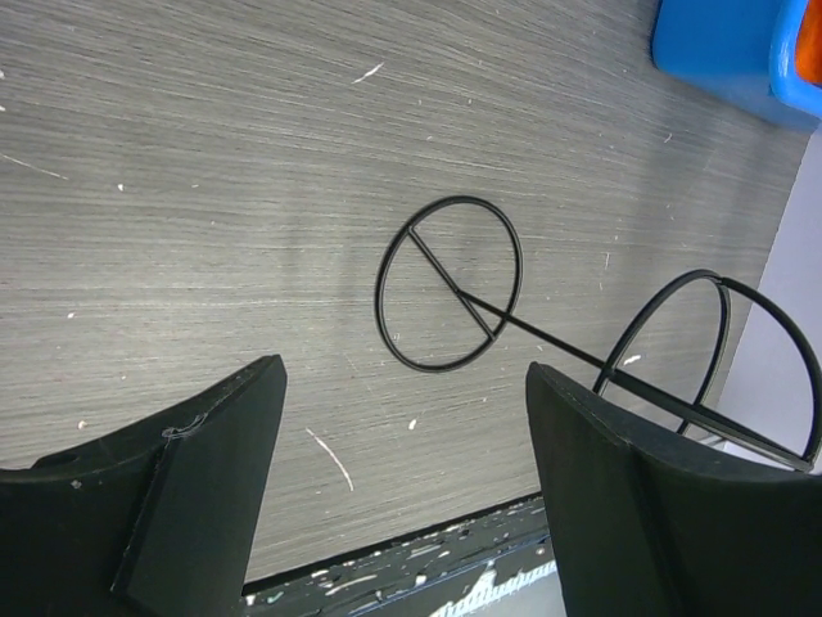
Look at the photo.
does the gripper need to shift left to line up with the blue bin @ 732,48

Nope

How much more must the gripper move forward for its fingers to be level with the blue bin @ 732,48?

31.2 centimeters

